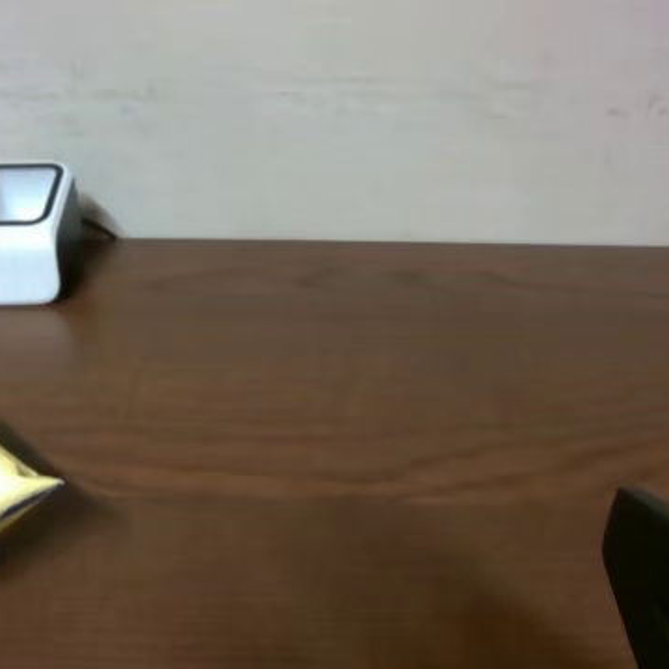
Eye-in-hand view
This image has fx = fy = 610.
(1) Does the white barcode scanner lie closer than 99 centimeters to the tips of the claw? (Y/N)
Solution: Y.
